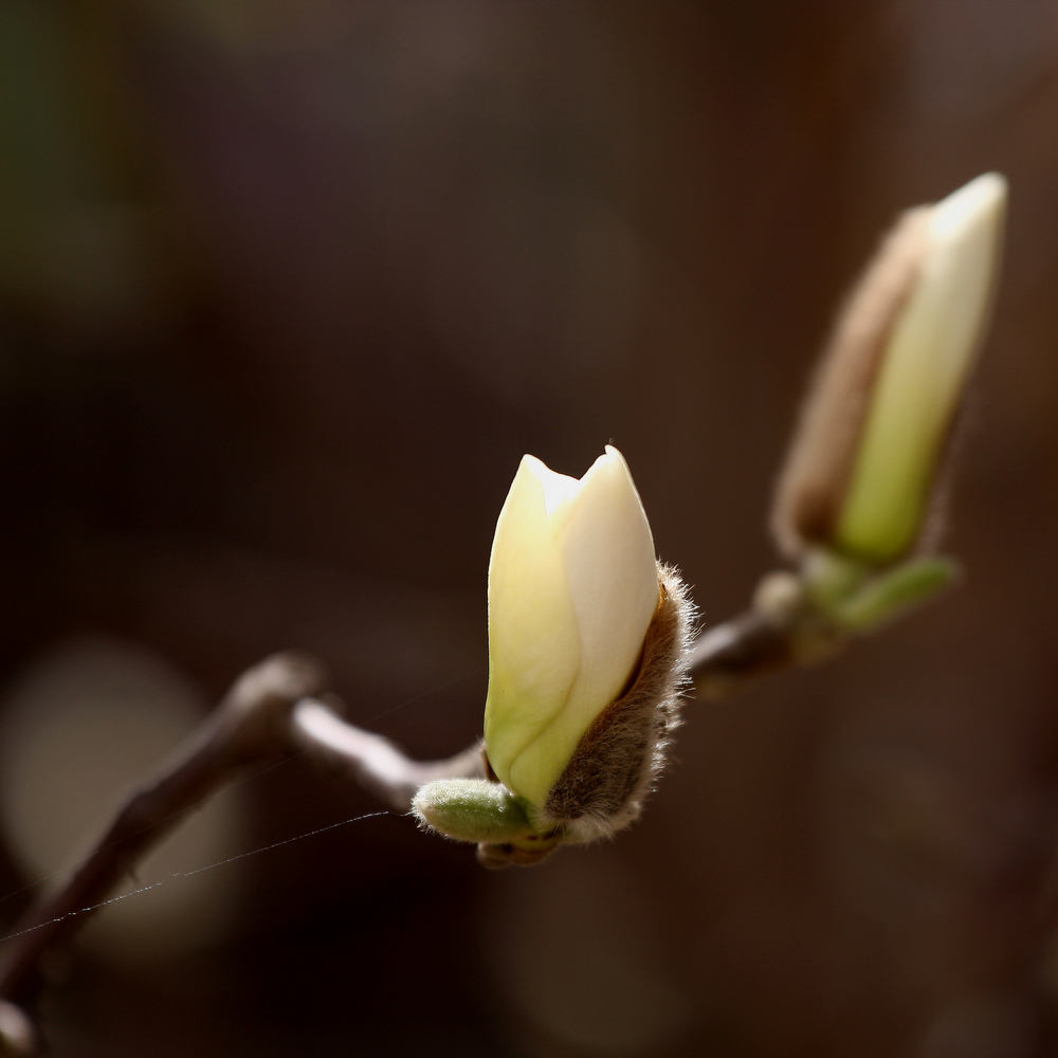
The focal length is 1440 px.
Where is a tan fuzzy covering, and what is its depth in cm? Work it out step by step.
Location: (844, 390)
Endpoints: (787, 552), (911, 210)
Size in the image = √((911 - 787)² + (552 - 210)²) = 364 px
True size ≈ 4.1 cm
Depth = focal length · true size / size in the image = 1440 · 4.1 / 364 = 16.2 cm
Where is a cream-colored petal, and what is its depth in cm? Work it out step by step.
Location: (924, 372)
Endpoints: (867, 553), (987, 176)
Size in the image = √((987 - 867)² + (553 - 176)²) = 396 px
True size ≈ 4.3 cm
Depth = focal length · true size / size in the image = 1440 · 4.3 / 396 = 15.6 cm
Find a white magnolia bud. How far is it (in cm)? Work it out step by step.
Location: (893, 382)
Endpoints: (830, 547), (982, 176)
Size in the image = √((982 - 830)² + (547 - 176)²) = 401 px
True size ≈ 4.4 cm
Depth = focal length · true size / size in the image = 1440 · 4.4 / 401 = 15.8 cm
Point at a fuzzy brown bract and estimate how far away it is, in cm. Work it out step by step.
Location: (628, 731)
Endpoints: (576, 841), (686, 587)
Size in the image = √((686 - 576)² + (841 - 587)²) = 277 px
True size ≈ 2.3 cm
Depth = focal length · true size / size in the image = 1440 · 2.3 / 277 = 12.0 cm
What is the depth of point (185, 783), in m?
0.143
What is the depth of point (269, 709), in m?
0.142
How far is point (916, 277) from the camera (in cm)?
15.5
